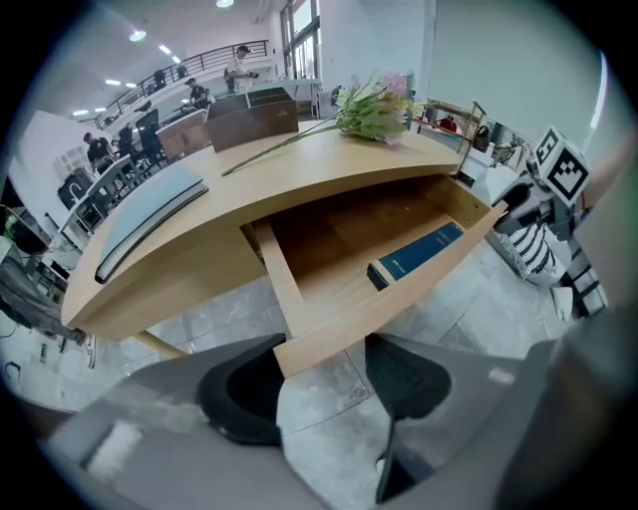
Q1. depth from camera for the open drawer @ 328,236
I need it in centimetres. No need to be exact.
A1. Close to 16cm.

